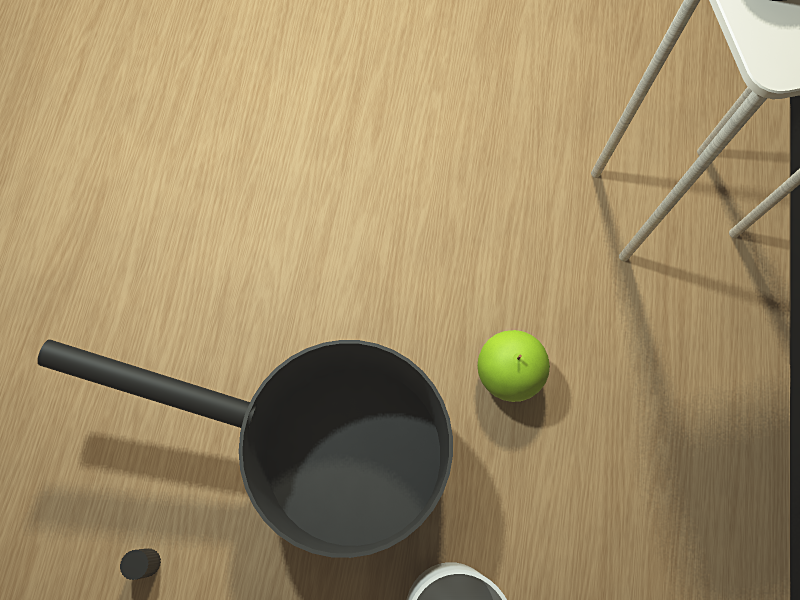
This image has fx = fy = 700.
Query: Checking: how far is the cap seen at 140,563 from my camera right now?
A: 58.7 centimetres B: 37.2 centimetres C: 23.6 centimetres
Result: A
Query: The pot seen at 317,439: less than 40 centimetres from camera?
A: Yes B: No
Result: B
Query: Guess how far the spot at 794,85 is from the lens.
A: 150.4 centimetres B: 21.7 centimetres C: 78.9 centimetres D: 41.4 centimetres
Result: D
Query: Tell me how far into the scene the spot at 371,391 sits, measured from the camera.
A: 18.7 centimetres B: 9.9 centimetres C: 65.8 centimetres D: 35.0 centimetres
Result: C
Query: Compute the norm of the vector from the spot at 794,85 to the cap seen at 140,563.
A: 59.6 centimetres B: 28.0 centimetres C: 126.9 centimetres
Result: A
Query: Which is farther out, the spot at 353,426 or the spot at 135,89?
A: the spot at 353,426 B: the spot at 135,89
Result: B
